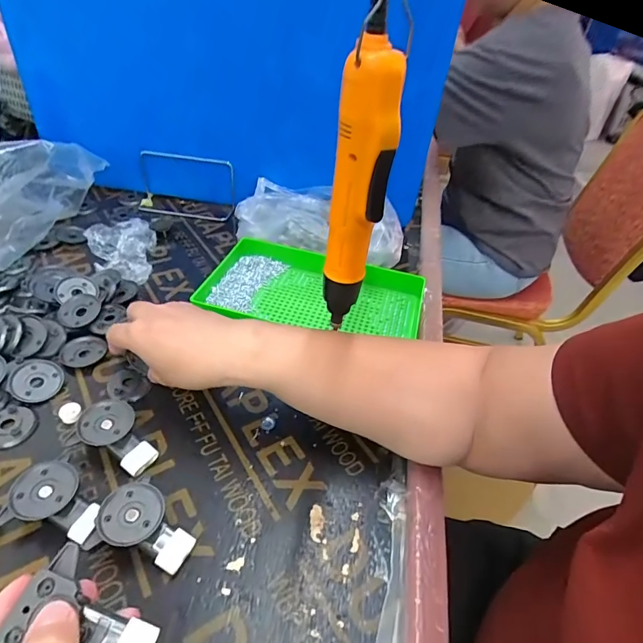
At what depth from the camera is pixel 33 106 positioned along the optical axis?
642 mm

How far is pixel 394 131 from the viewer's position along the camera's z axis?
0.251 metres

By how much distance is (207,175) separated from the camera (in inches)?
27.19

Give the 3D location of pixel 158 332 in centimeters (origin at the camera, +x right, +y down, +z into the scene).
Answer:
(-13.2, 0.8, 34.3)

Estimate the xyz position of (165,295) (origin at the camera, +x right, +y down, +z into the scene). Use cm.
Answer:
(-19.3, -3.3, 52.6)

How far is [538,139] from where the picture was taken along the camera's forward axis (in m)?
1.037

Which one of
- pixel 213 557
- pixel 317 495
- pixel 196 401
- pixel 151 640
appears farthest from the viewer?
pixel 196 401

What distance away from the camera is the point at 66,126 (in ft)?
2.155

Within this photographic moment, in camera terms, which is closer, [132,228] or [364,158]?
[364,158]

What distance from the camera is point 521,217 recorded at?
0.986m

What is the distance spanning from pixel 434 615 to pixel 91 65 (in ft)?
2.393

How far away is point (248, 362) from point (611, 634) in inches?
10.03

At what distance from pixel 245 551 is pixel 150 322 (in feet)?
0.631

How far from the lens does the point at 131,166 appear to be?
2.287 feet

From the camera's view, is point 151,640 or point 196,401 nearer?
point 151,640

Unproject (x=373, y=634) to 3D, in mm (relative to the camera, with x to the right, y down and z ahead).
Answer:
(34, 205, 283)

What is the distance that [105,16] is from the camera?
513 mm

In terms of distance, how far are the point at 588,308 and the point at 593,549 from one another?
98.8 cm

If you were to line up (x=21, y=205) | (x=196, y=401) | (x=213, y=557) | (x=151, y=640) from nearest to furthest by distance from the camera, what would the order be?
(x=151, y=640), (x=213, y=557), (x=196, y=401), (x=21, y=205)

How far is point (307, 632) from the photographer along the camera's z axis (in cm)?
28.0

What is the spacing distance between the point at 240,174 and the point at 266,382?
443 millimetres

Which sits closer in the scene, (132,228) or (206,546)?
(206,546)

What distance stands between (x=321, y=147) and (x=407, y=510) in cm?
42.7
